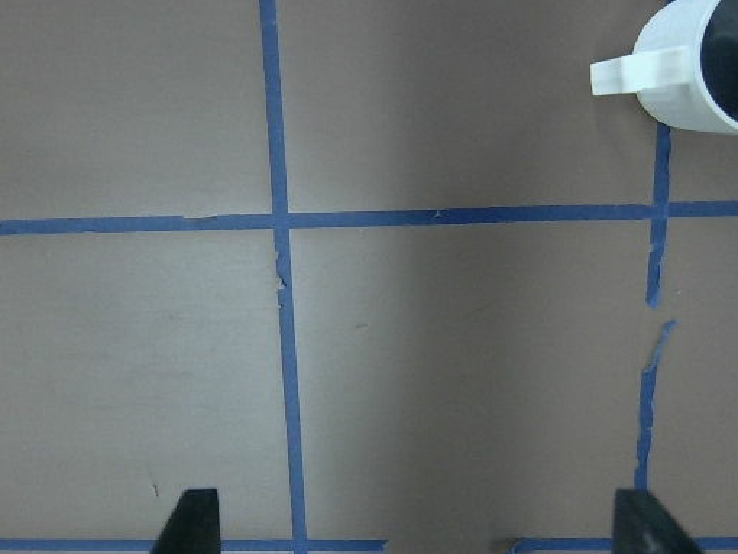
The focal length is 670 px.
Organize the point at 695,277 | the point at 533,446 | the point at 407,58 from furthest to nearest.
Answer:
the point at 533,446, the point at 695,277, the point at 407,58

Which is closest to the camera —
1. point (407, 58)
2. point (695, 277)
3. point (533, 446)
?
point (407, 58)

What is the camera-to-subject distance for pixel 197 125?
1.368 feet

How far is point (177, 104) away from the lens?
0.414 metres

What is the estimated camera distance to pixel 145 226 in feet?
1.423

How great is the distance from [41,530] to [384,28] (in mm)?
428

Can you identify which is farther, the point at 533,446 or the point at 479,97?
the point at 533,446

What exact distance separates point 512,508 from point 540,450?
0.048 m

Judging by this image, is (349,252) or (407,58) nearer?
(407,58)

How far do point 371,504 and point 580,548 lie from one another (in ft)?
0.499

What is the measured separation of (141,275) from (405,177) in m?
0.186

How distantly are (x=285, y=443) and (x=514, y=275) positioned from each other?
0.194 metres

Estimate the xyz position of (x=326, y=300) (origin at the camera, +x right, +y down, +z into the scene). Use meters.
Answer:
(-0.028, 0.015, 0.442)

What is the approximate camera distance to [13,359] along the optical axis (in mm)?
459

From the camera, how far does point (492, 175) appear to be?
1.374 ft

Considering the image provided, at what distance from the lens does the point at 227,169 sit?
0.423 metres

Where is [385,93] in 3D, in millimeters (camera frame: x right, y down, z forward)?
(10, -112, 409)

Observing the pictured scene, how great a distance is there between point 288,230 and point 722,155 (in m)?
0.272

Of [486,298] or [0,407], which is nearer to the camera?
[486,298]

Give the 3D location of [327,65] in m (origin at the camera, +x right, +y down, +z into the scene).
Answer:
(-0.025, -0.128, 0.406)

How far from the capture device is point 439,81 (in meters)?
0.406

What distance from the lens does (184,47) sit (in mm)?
406

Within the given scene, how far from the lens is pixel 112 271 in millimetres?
442
